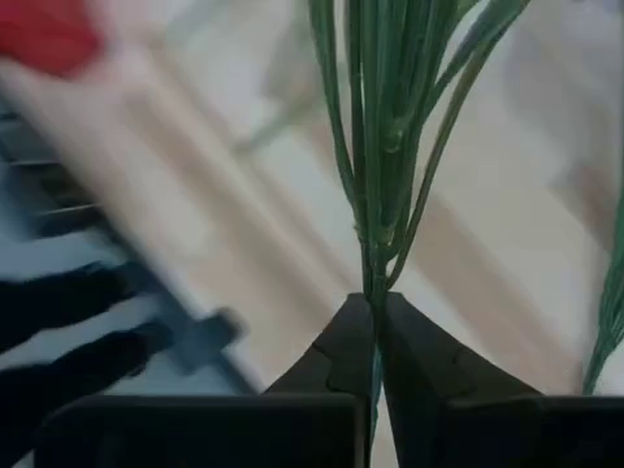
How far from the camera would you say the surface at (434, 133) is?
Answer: The camera is 249 mm from the surface at (434, 133).
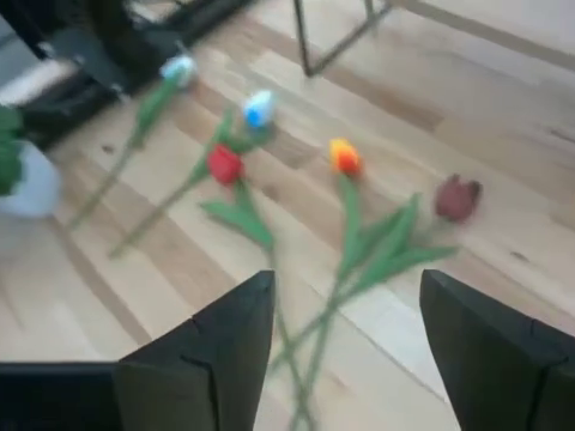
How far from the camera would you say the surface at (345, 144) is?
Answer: The camera is 409 mm from the surface at (345, 144).
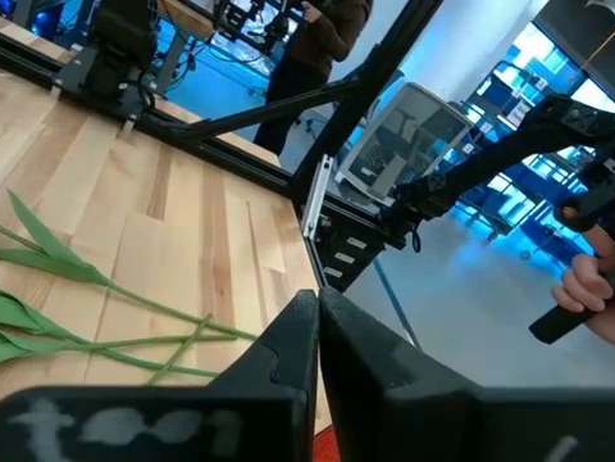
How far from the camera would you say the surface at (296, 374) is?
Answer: The camera is 62 mm from the surface at (296, 374).
